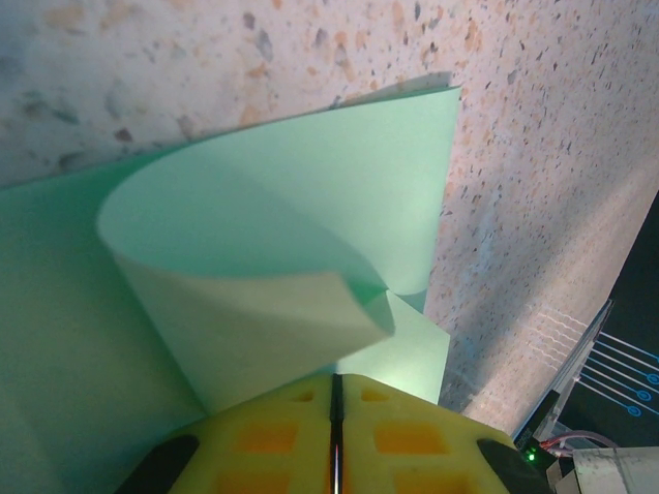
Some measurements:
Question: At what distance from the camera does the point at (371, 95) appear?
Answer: 6.7 cm

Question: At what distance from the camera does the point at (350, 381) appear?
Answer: 8.2 cm

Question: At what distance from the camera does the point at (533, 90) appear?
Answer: 11.1 cm

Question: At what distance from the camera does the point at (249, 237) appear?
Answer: 6.0 cm

